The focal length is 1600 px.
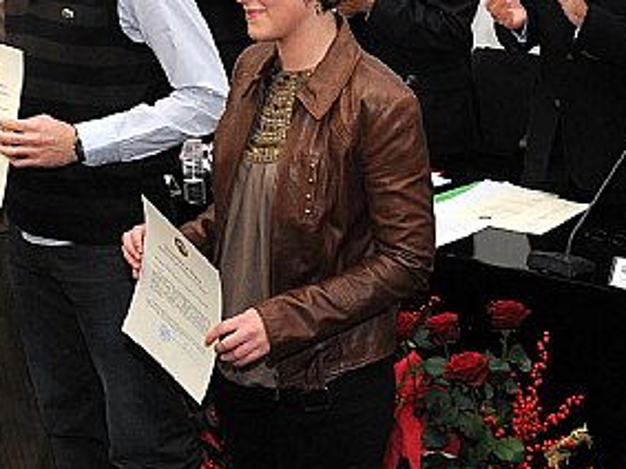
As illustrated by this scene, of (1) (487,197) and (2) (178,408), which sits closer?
(2) (178,408)

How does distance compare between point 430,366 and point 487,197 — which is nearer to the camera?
point 430,366

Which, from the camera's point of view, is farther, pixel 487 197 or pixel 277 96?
pixel 487 197

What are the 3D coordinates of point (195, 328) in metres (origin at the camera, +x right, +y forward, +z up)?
(-0.19, 2.58, -0.15)

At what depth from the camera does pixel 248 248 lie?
2662 millimetres

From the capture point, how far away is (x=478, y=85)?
5.58 m

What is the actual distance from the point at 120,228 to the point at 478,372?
0.81 metres

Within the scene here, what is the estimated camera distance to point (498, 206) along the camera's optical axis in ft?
13.1

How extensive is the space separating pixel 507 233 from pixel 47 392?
1156mm

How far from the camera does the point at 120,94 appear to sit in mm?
3069

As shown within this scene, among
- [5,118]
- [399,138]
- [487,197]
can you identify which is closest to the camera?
[399,138]

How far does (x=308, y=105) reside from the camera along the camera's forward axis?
101 inches

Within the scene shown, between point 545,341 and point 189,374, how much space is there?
3.65 ft

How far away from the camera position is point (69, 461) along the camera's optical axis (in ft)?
11.2

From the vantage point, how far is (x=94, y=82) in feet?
10.0

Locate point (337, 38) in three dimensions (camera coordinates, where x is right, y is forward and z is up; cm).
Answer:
(4, 261, 32)

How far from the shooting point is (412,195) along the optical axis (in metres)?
2.55

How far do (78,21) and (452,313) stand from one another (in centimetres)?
111

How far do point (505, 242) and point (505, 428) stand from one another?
1.60ft

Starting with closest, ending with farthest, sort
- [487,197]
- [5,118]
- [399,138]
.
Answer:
[399,138], [5,118], [487,197]

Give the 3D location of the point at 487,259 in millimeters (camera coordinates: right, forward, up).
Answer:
(389, 3609, -56)

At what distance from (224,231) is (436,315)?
88 centimetres

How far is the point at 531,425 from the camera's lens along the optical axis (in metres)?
3.42
